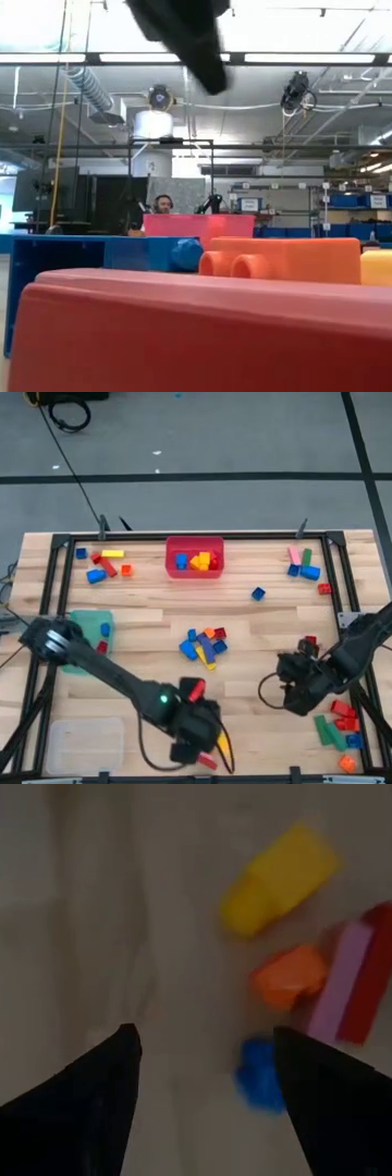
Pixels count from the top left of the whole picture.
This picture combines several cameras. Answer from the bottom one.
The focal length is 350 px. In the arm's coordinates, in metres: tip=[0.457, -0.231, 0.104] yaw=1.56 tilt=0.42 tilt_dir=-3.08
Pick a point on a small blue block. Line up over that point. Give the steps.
Small blue block: pixel (261, 1072)
Where the gripper would land: (203, 1027)
Gap right in the picture ≈ 0.028 m
Gap up in the picture ≈ -0.021 m
Picture right, in the arm's axes = (cos(yaw), sin(yaw)) = (cos(1.56), sin(1.56)) = (0.011, 1.000)
Picture up, in the arm's axes = (-sin(yaw), cos(yaw)) = (-1.000, 0.011)
Move = gap right × picture right + gap up × picture up = 0.028 × (0.011, 1.000) + (-0.021) × (-1.000, 0.011) = (0.021, 0.028) m
New position = tip + move = (0.457, -0.231) + (0.021, 0.028) = (0.478, -0.203) m
Length of the move = √(0.021² + 0.028²) = 0.035 m
Lined up already (within 0.02 m)? 0.035 ≥ 0.02, so no
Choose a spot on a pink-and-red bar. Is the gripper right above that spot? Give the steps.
Pink-and-red bar: pixel (359, 975)
Where the gripper would land: (203, 1027)
Gap right in the picture ≈ 0.082 m
Gap up in the picture ≈ 0.029 m
Picture right, in the arm's axes = (cos(yaw), sin(yaw)) = (cos(1.56), sin(1.56)) = (0.011, 1.000)
Picture up, in the arm's axes = (-sin(yaw), cos(yaw)) = (-1.000, 0.011)
Move = gap right × picture right + gap up × picture up = 0.082 × (0.011, 1.000) + 0.029 × (-1.000, 0.011) = (-0.028, 0.082) m
New position = tip + move = (0.457, -0.231) + (-0.028, 0.082) = (0.429, -0.149) m
Length of the move = √((-0.028)² + 0.082²) = 0.087 m
Lined up (within 0.02 m)? 0.087 ≥ 0.02, so no
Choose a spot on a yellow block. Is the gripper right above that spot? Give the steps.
Yellow block: pixel (278, 879)
Where the gripper would land: (203, 1027)
Gap right in the picture ≈ 0.037 m
Gap up in the picture ≈ 0.076 m
Picture right, in the arm's axes = (cos(yaw), sin(yaw)) = (cos(1.56), sin(1.56)) = (0.011, 1.000)
Picture up, in the arm's axes = (-sin(yaw), cos(yaw)) = (-1.000, 0.011)
Move = gap right × picture right + gap up × picture up = 0.037 × (0.011, 1.000) + 0.076 × (-1.000, 0.011) = (-0.076, 0.038) m
New position = tip + move = (0.457, -0.231) + (-0.076, 0.038) = (0.381, -0.193) m
Length of the move = √((-0.076)² + 0.038²) = 0.085 m
Lined up (within 0.02 m)? 0.085 ≥ 0.02, so no
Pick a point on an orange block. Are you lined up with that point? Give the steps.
Orange block: pixel (290, 976)
Where the gripper would land: (203, 1027)
Gap right in the picture ≈ 0.044 m
Gap up in the picture ≈ 0.027 m
Picture right, in the arm's axes = (cos(yaw), sin(yaw)) = (cos(1.56), sin(1.56)) = (0.011, 1.000)
Picture up, in the arm's axes = (-sin(yaw), cos(yaw)) = (-1.000, 0.011)
Move = gap right × picture right + gap up × picture up = 0.044 × (0.011, 1.000) + 0.027 × (-1.000, 0.011) = (-0.027, 0.044) m
New position = tip + move = (0.457, -0.231) + (-0.027, 0.044) = (0.430, -0.187) m
Length of the move = √((-0.027)² + 0.044²) = 0.052 m
Lined up (within 0.02 m)? 0.052 ≥ 0.02, so no
